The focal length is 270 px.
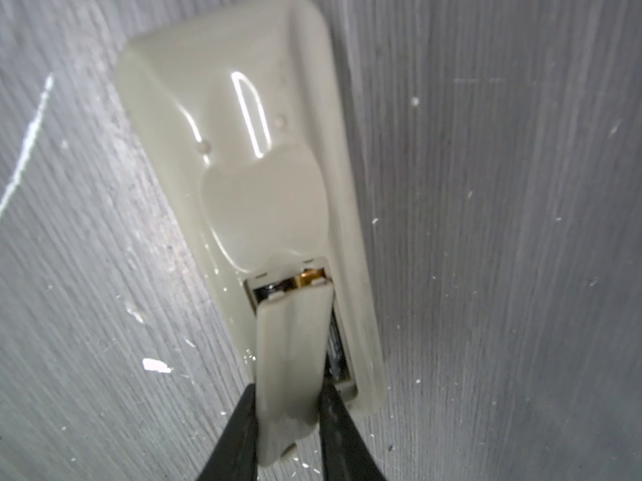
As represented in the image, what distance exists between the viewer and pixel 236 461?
0.194 feet

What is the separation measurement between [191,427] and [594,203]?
0.188 metres

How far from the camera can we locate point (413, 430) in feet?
0.494

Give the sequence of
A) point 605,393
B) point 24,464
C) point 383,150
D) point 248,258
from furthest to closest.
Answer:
point 605,393
point 24,464
point 383,150
point 248,258

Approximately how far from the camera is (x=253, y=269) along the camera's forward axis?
69mm

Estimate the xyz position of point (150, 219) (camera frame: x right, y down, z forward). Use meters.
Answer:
(-0.055, -0.006, 0.082)

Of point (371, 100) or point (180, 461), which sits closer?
point (371, 100)

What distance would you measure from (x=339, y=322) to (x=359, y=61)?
0.235 ft

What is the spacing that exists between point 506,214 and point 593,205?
34 millimetres

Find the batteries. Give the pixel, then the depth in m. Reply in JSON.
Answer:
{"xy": [334, 346], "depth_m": 0.089}

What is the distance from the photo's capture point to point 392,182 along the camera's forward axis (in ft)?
0.306

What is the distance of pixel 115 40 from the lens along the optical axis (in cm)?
6.3

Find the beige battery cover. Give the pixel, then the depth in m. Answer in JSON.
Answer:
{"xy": [290, 341], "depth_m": 0.076}

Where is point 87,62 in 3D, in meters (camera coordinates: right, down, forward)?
(-0.060, -0.043, 0.064)

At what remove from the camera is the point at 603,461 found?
7.80 inches

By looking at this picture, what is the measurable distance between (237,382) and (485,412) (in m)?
0.134

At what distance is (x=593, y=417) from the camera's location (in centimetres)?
17.4

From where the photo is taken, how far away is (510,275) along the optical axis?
119 mm

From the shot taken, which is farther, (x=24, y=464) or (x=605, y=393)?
(x=605, y=393)
